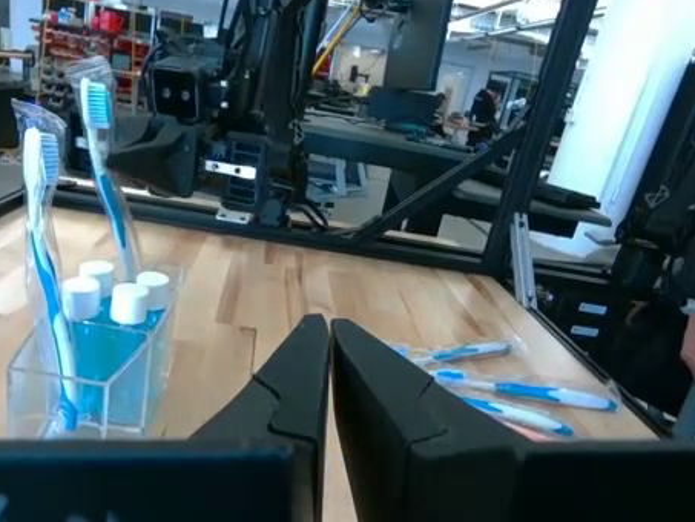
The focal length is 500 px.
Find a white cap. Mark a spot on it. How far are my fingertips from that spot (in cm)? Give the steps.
Where the fingertips would meet: at (329, 338), depth ≈ 11.0 cm
White cap: at (128, 313), depth ≈ 33.3 cm
Ahead = object depth - fingertip depth = 33.3 - 11.0 = 22.3 cm
Right of the fingertips ≈ -11.4 cm
Down from the fingertips ≈ 2.3 cm
Total distance = sqrt(ahead^2 + right^2 + down^2) = sqrt(22.3^2 + (-11.4)^2 + 2.3^2) = 25.2 cm
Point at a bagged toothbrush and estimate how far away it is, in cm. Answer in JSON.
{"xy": [97, 102], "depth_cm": 30.6}
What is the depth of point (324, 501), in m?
0.332
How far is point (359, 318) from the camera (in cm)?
58.2
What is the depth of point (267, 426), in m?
0.061
